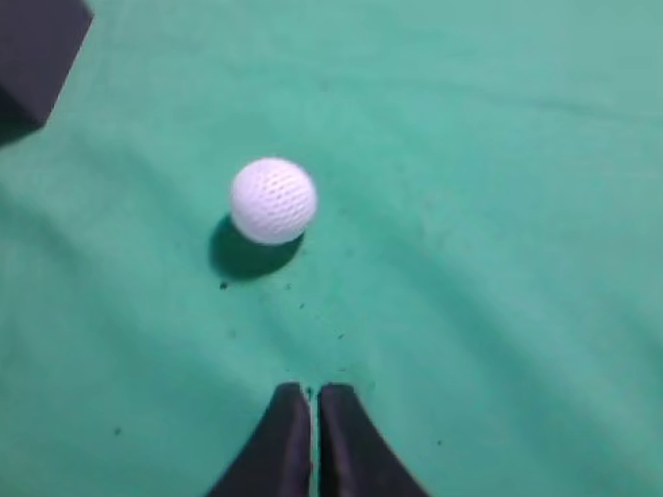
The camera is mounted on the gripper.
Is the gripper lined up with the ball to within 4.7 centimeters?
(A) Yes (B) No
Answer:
(A) Yes
